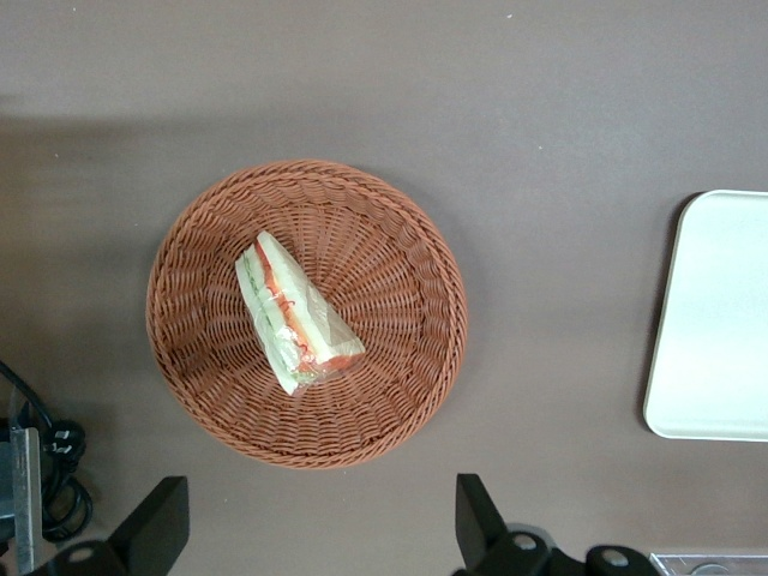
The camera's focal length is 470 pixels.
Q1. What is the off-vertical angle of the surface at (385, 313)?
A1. 87 deg.

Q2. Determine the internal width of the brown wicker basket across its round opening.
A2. 272 mm.

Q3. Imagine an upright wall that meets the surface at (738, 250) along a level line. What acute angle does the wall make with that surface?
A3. 89 deg.

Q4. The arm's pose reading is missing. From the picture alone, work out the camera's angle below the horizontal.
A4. 79 deg.

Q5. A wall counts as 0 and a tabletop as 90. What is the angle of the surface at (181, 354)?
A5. 28 deg.

